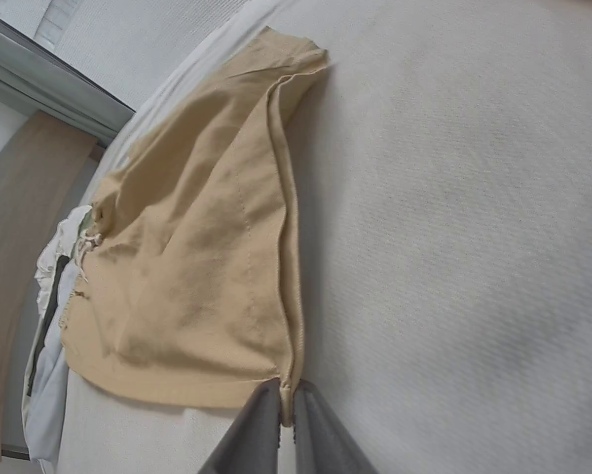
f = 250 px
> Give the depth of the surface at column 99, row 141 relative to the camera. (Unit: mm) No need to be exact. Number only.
1112
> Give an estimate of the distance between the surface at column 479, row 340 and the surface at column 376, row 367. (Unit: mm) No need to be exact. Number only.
32
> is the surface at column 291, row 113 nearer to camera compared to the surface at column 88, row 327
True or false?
true
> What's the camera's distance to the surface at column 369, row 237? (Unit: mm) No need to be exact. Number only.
94
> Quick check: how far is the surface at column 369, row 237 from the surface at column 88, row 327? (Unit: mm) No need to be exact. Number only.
281
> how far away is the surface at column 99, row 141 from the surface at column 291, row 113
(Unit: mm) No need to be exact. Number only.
1489
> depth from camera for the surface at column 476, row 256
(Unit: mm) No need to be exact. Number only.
68
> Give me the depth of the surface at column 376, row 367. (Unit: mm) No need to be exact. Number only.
73
